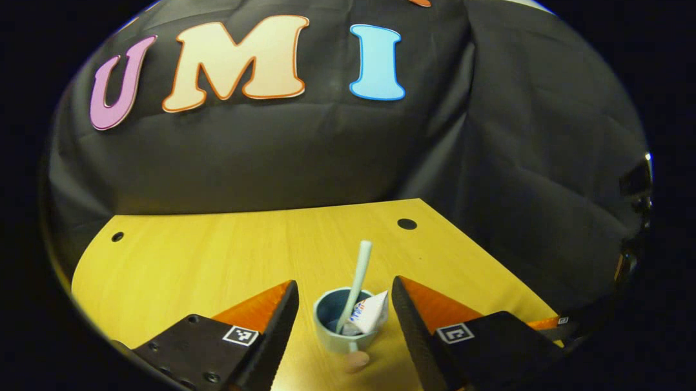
<question>Could you figure out which of the surface at [167, 204] and the surface at [265, 273] is farther away?</question>
<answer>the surface at [167, 204]</answer>
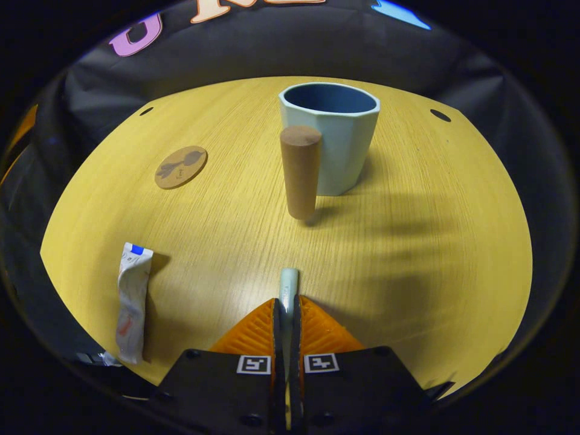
<question>Could you figure out which of the surface at [263, 287] and the surface at [264, 217] is farther away?</question>
<answer>the surface at [264, 217]</answer>
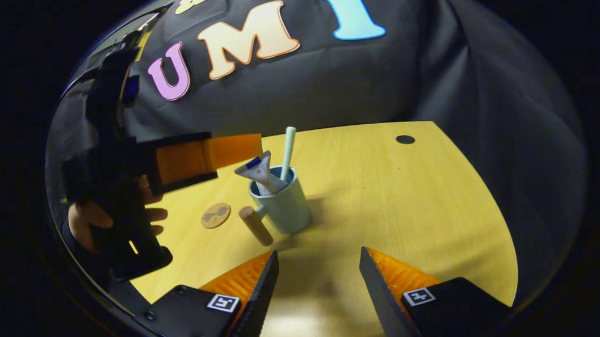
<question>Could you figure out which of the surface at [277, 199] and the surface at [382, 49] is farther away?</question>
<answer>the surface at [382, 49]</answer>
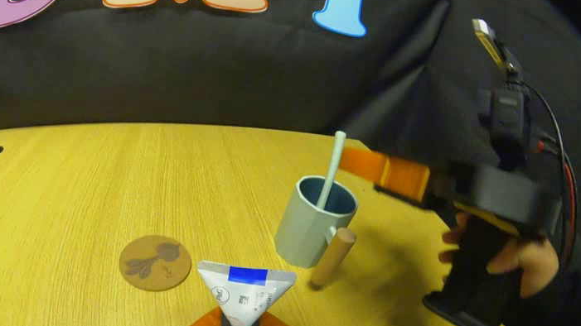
<question>Could you figure out which of the surface at [302, 107] and the surface at [41, 112] is farther away?</question>
<answer>the surface at [302, 107]</answer>
